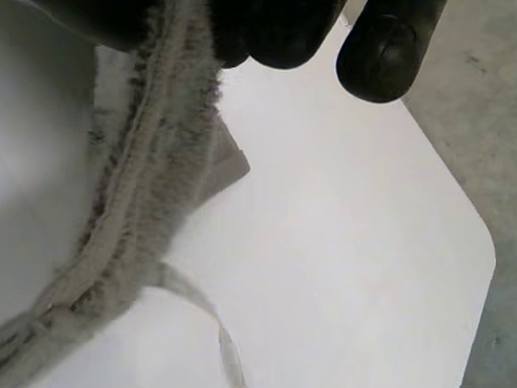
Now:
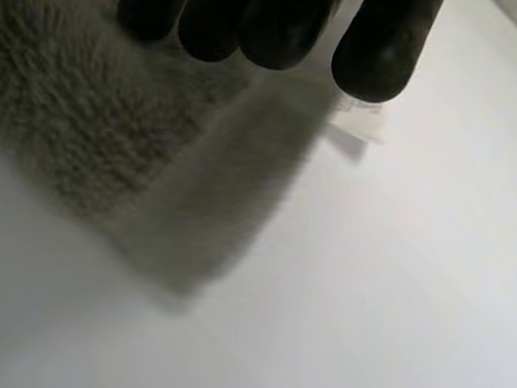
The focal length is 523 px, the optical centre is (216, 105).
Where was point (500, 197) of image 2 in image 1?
[345, 297]
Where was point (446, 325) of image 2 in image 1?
[270, 368]
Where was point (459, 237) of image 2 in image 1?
[299, 320]
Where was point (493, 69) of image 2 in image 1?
[391, 197]
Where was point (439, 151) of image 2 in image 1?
[307, 264]
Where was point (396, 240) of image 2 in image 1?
[252, 318]
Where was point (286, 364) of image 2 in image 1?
[168, 372]
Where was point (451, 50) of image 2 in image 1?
[356, 184]
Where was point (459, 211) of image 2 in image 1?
[306, 304]
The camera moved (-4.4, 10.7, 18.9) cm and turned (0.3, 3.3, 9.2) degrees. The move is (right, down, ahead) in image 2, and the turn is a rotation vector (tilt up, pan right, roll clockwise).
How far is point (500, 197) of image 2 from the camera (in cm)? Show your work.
In image 1: (345, 297)
Lens distortion: small
With the camera's turn undone = (345, 297) rotated by (-0.3, -3.3, -9.2) degrees = (343, 277)
Disparity in x = 343 - 500 = -157 px
Pixels from centre = 343 - 216 = 127 px
Depth = (focal length * move right - pixels from centre * move ahead) / disparity = (523 * (-4.4) - 127 * 18.9) / (-157) = (-2301.2 - 2400.3) / (-157) = -4701.5 / (-157) = 29.9 cm
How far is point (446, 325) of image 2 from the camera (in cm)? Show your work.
In image 1: (270, 368)
Lens distortion: small
With the camera's turn undone = (270, 368) rotated by (-0.3, -3.3, -9.2) degrees = (281, 360)
Disparity in x = 281 - 446 = -165 px
Pixels from centre = 281 - 216 = 65 px
Depth = (focal length * move right - pixels from centre * move ahead) / disparity = (523 * (-4.4) - 65 * 18.9) / (-165) = (-2301.2 - 1228.5) / (-165) = -3529.7 / (-165) = 21.4 cm
